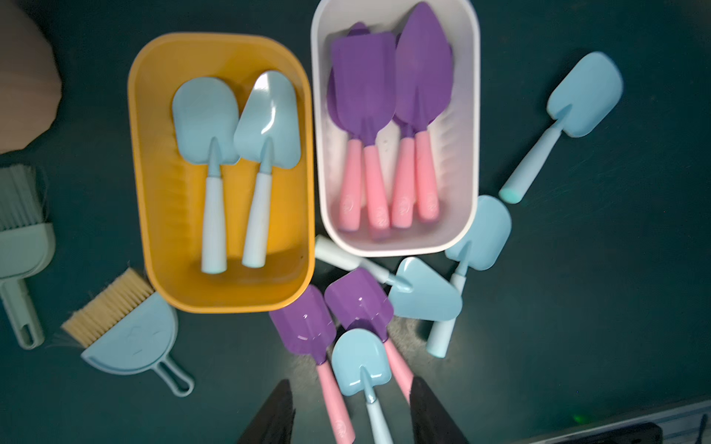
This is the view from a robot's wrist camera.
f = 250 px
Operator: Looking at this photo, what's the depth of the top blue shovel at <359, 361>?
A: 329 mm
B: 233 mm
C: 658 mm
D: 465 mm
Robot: A
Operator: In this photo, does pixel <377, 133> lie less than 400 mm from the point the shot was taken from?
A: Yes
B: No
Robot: A
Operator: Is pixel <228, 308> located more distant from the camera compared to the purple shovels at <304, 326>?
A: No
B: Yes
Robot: A
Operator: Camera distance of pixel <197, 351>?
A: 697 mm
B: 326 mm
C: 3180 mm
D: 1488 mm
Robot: B
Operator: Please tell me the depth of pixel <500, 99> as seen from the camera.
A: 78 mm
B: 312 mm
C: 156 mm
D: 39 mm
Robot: B
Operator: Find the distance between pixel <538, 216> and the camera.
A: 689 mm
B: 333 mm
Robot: B
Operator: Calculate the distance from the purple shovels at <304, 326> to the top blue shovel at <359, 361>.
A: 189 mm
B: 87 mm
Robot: B
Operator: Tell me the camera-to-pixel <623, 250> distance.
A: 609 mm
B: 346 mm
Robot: B
